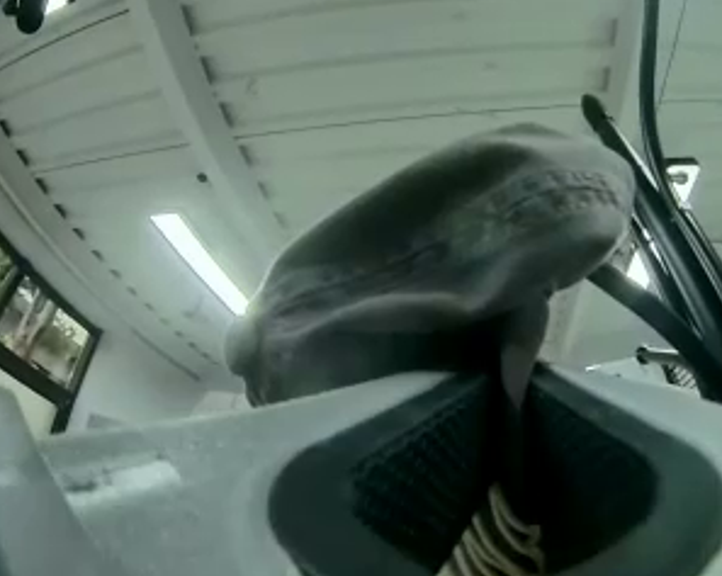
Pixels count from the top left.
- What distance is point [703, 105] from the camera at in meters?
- Roughly 1.16m.
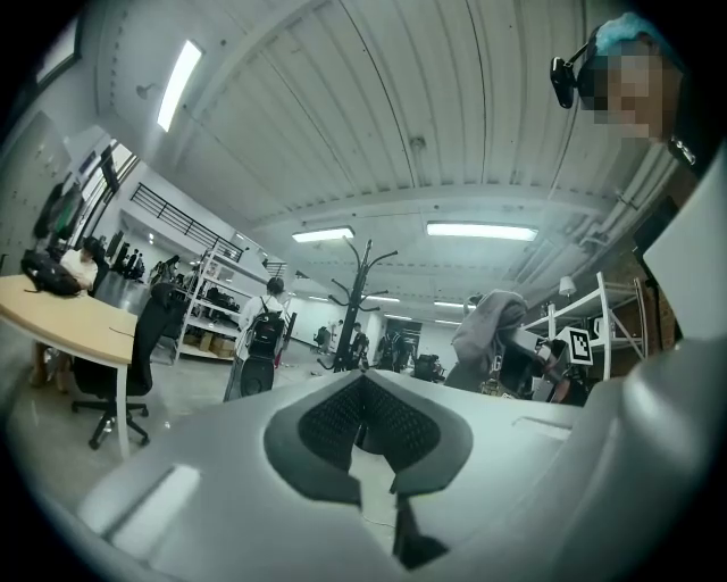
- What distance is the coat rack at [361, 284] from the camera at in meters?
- Roughly 0.88m.
